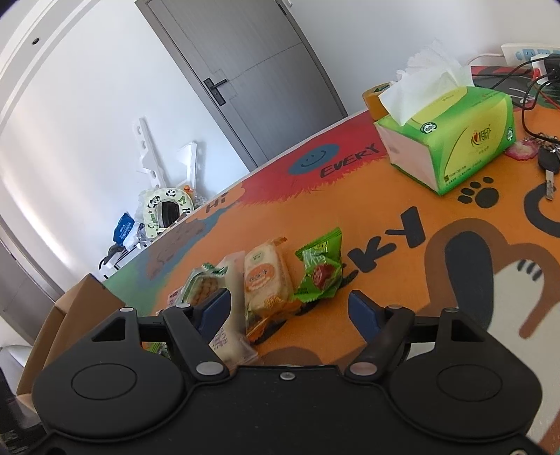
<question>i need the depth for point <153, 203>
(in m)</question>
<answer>Approximately 1.56 metres</answer>
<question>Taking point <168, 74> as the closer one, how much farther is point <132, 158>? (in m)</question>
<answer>Approximately 0.24 metres</answer>
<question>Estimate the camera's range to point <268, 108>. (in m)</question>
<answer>Approximately 1.74 metres</answer>
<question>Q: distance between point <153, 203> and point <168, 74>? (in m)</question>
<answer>Approximately 0.94 metres</answer>
